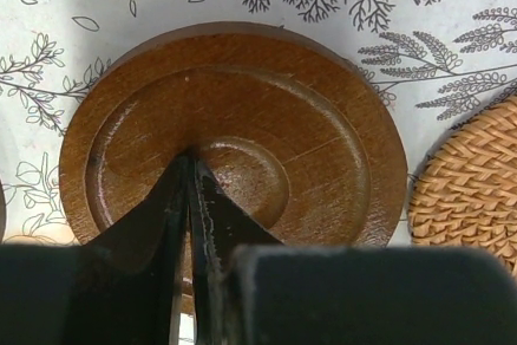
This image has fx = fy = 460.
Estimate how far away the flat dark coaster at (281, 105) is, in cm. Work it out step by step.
Real size ≈ 10.0 cm
Opposite edges: (65, 135), (400, 139)
Size in pixels = √((400 - 65)² + (139 - 135)²) = 335 px
Distance from the camera = focal length · real size / size in pixels = 460 · 10.0 / 335 = 13.7 cm
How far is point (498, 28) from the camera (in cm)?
12.8
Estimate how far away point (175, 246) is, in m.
0.077
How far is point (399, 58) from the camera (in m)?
0.134
